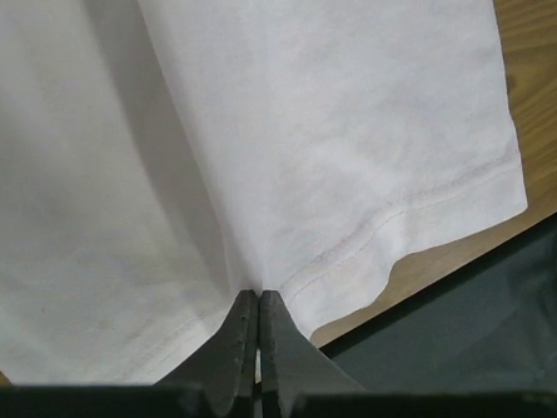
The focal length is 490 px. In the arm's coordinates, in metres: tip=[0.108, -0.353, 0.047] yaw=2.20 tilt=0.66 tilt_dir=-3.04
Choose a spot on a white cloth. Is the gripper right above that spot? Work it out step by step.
White cloth: pixel (117, 134)
Spot straight below the gripper: (227, 267)
Error right in the picture ≈ -0.034 m
Error up in the picture ≈ 0.048 m
Picture right, in the arm's axes = (cos(yaw), sin(yaw)) = (cos(2.20), sin(2.20)) = (-0.589, 0.808)
Picture up, in the arm's axes = (-sin(yaw), cos(yaw)) = (-0.808, -0.589)
Move = error right × picture right + error up × picture up = -0.034 × (-0.589, 0.808) + 0.048 × (-0.808, -0.589) = (-0.019, -0.056) m
Goal = tip + move = (0.108, -0.353) + (-0.019, -0.056) = (0.089, -0.409) m
Length of the move = √((-0.019)² + (-0.056)²) = 0.059 m
Lined up (within 0.02 m)? 0.059 ≥ 0.02, so no
